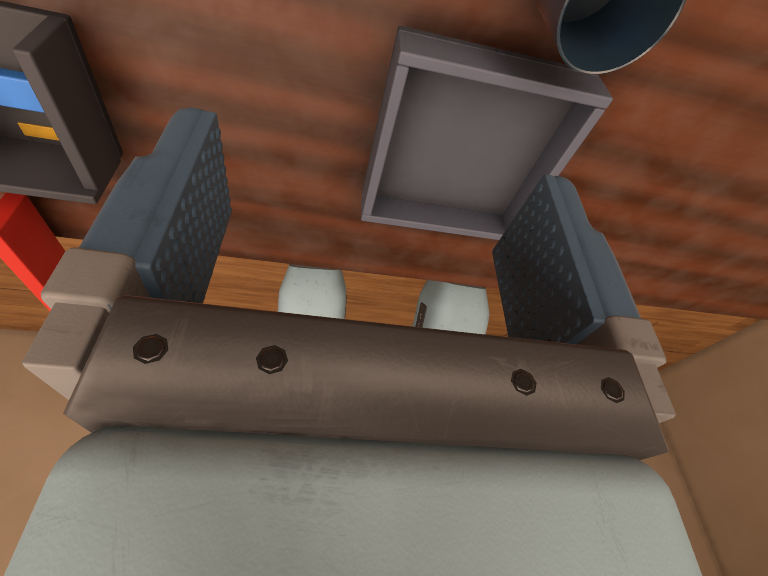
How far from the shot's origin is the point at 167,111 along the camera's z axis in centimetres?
37.2

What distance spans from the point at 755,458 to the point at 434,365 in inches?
122.24

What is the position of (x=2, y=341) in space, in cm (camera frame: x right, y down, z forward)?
(-210.9, 29.6, 218.8)

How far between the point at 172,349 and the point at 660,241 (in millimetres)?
628

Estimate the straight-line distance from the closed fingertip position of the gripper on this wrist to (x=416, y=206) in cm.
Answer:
33.3

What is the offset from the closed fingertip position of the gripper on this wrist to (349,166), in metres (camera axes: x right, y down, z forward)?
(-0.036, -0.100, 0.299)

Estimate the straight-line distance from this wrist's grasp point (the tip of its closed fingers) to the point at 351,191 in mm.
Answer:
339

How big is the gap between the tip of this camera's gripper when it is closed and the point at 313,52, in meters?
0.268

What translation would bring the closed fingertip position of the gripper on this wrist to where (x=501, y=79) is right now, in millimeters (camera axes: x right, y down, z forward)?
(93, -132, 180)

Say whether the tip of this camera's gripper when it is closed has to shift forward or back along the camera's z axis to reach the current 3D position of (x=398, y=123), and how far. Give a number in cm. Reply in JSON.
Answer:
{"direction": "forward", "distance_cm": 24.9}

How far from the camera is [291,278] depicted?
0.786 meters

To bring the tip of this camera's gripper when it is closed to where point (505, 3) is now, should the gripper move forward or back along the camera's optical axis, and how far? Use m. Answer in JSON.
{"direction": "forward", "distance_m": 0.175}

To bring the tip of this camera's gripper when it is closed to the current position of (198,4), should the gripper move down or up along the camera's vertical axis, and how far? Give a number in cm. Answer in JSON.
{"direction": "up", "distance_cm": 18.5}

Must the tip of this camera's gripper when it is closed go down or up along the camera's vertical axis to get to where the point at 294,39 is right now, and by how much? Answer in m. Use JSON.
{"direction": "up", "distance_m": 0.172}

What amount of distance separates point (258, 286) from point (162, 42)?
1659mm

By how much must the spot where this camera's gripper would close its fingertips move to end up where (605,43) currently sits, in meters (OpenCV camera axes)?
(0.162, -0.146, 0.159)

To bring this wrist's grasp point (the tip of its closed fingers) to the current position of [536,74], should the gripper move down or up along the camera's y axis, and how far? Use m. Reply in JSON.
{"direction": "up", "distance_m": 0.141}

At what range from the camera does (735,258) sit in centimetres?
56.7

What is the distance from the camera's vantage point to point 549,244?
11.2 centimetres

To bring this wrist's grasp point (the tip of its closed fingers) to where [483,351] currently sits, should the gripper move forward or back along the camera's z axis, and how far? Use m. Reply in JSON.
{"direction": "back", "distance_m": 0.056}
